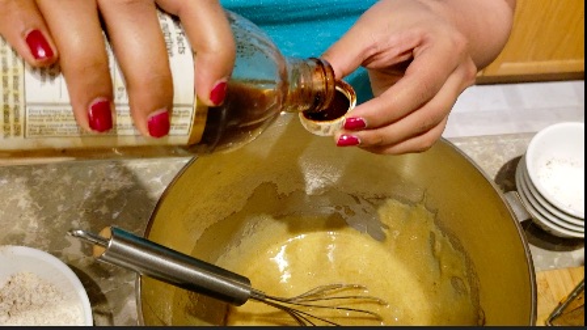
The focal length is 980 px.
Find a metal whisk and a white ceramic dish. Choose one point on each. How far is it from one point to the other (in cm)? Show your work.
Metal whisk: at (220, 276), depth: about 62.2 cm
White ceramic dish: at (545, 211), depth: about 76.3 cm
Offset in the image plane: about 24.5 cm
Depth offset = 76.3 - 62.2 = 14.1 cm
Distance = sqrt(offset in the image plane^2 + depth offset^2) = sqrt(24.5^2 + 14.1^2) = 28.3 cm
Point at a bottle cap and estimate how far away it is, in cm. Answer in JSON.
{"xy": [330, 113], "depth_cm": 59.5}
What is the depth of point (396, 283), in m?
0.76
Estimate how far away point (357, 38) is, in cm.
62.4
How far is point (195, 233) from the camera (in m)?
0.72
